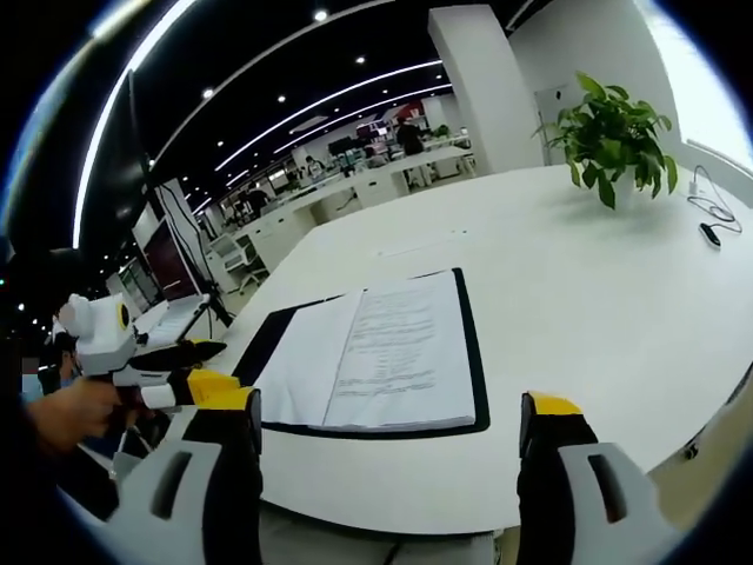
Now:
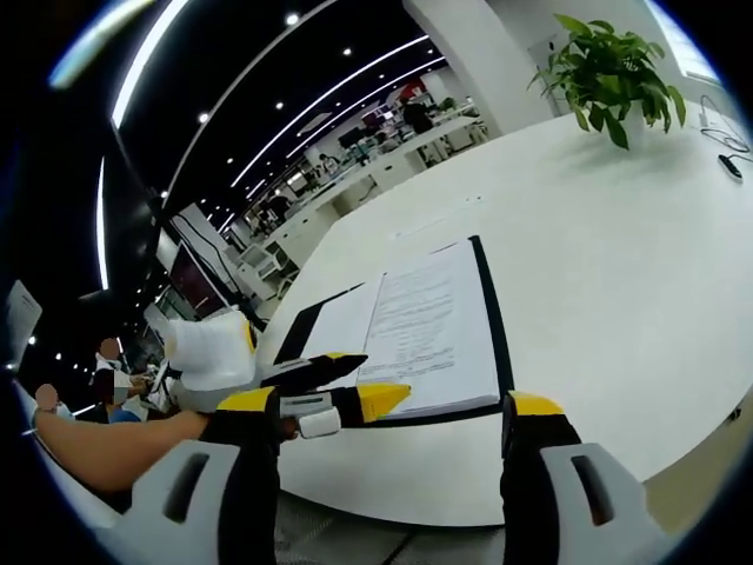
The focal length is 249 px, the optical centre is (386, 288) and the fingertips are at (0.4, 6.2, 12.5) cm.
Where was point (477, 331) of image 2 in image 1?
[455, 358]
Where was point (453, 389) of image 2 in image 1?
[431, 409]
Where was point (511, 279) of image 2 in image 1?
[490, 314]
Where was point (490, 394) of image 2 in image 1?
[466, 416]
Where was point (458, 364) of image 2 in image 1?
[437, 386]
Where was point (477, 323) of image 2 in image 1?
[456, 350]
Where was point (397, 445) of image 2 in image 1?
[375, 457]
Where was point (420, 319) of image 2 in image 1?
[401, 340]
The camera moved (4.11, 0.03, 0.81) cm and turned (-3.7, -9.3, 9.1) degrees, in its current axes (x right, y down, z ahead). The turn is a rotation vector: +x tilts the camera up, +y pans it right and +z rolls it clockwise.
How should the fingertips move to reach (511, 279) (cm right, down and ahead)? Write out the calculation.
In image 1: (490, 314)
Lens distortion: too large to triangulate
Depth by eye ≈ 30.7 cm
Right of the camera ≈ 16.9 cm
Down from the camera ≈ -1.3 cm
Offset = (right, down, depth) - fingertips = (16.9, -1.3, 30.7) - (0.4, 6.2, 12.5) = (16.5, -7.5, 18.2) cm
If I closed now, would that point be between the fingertips? no
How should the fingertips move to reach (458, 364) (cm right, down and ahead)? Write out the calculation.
In image 1: (437, 386)
Lens distortion: small
Without the rotation = (437, 386) rotated by (3.7, 9.3, -9.1) degrees = (494, 360)
Disparity in x = 494 - 458 = 36 px
Pixels from centre = 494 - 386 = 108 px
Depth = (focal length * move right - pixels from centre * move ahead) / disparity = (249 * 4.11 - 108 * 0.81) / 36 = (1023.39 - 87.48) / 36 = 935.91 / 36 = 26.0 cm
Right of the camera ≈ 8.0 cm
Down from the camera ≈ 8.4 cm
Offset = (right, down, depth) - fingertips = (8.0, 8.4, 26.0) - (0.4, 6.2, 12.5) = (7.6, 2.2, 13.5) cm
If I closed now, would that point be between the fingertips? no
